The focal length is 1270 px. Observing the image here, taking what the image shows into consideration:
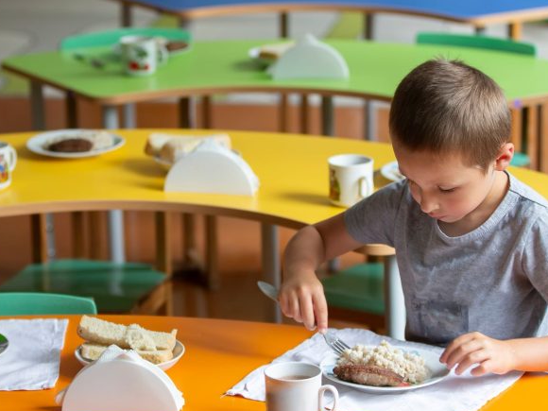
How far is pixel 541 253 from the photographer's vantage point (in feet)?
5.80

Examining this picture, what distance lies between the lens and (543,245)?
1.76 m

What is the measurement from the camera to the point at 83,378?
1591 mm

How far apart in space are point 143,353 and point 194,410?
0.13 meters

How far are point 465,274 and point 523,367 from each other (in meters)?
0.21

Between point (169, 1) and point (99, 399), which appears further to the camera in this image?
point (169, 1)

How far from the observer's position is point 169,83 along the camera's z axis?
328 centimetres

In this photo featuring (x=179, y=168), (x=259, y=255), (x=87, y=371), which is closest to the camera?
(x=87, y=371)

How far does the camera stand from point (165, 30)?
391 cm

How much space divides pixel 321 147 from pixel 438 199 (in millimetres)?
1068

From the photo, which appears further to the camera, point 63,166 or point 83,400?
point 63,166

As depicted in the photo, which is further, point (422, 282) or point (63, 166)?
point (63, 166)

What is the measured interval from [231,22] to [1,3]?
167 centimetres

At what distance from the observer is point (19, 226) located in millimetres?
4390

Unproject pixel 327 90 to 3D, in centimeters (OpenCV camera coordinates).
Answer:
(13, -29, 321)

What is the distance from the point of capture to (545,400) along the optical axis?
162cm

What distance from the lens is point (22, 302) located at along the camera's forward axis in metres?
2.00

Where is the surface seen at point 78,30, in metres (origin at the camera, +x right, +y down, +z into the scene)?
(-1.14, -1.02, 7.35)

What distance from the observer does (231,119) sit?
224 inches

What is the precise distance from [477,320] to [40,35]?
5827mm

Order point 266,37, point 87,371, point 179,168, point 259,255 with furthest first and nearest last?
point 266,37, point 259,255, point 179,168, point 87,371

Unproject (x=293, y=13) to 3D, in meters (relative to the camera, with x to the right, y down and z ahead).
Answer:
(0.12, -1.21, 8.01)

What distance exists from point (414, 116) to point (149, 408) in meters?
0.50
